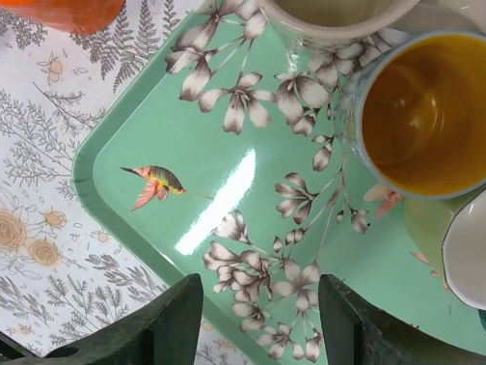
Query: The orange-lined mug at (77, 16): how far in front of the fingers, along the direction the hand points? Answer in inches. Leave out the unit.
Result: 8.2
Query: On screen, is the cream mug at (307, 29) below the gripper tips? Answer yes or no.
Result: No
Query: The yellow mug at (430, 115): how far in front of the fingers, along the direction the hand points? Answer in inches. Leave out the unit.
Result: 6.9
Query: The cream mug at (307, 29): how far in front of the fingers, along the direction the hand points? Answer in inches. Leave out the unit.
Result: 3.6
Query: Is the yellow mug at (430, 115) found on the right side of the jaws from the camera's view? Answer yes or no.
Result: Yes
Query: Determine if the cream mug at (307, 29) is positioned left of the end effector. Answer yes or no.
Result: No
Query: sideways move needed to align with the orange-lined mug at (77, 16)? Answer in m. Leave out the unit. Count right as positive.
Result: -0.128
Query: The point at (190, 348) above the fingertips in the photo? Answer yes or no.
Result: No
